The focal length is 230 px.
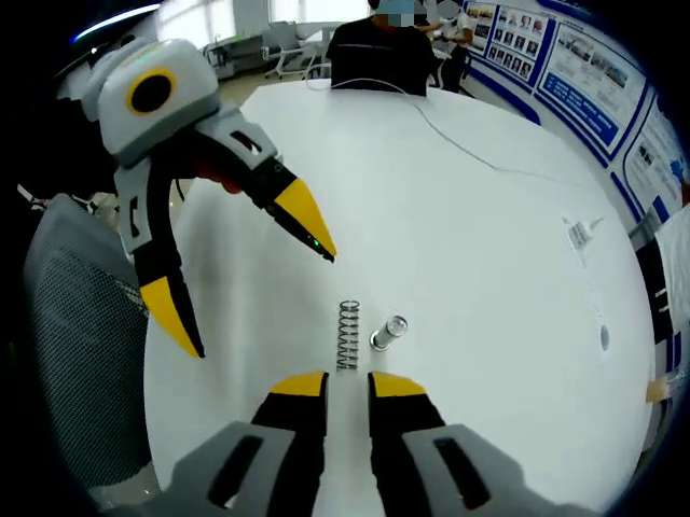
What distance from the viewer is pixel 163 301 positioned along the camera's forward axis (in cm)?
8.7

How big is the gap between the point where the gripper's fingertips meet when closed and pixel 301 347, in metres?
0.057

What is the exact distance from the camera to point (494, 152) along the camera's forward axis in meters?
0.315

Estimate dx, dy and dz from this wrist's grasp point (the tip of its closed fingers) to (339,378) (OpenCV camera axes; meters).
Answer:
(-0.011, 0.022, 0.030)

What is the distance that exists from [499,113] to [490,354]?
67.4cm

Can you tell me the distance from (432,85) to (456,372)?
2255 mm

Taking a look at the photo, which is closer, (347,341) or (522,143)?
(347,341)

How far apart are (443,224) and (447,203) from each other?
3.6 centimetres

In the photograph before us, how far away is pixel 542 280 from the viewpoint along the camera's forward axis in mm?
199

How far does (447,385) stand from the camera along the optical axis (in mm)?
153

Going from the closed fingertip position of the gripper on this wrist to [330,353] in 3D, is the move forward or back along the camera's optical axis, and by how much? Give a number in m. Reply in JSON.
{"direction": "forward", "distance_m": 0.039}

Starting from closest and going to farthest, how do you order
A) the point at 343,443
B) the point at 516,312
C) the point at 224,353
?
the point at 343,443 < the point at 224,353 < the point at 516,312

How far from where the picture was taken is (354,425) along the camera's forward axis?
13.8 centimetres

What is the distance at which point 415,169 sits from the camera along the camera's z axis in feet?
0.872

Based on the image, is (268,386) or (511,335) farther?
(511,335)

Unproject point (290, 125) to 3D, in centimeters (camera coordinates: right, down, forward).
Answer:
(-9.6, -23.2, 31.4)

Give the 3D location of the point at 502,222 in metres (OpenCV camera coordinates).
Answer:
(0.193, -0.055, 0.234)

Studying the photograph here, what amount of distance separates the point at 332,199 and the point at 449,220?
0.129m

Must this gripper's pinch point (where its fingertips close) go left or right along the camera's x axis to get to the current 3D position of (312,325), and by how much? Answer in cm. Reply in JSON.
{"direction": "left", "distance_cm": 3.3}

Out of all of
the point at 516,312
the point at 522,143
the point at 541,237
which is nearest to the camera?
the point at 516,312

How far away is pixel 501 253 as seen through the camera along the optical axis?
0.698 ft

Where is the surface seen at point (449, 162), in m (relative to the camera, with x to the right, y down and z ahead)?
(0.145, -0.150, 0.281)

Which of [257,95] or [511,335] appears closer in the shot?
[511,335]

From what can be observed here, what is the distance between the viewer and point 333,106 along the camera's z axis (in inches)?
13.89

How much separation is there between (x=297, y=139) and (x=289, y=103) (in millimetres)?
163

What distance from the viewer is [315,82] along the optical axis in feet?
1.424

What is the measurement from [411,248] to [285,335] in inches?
5.40
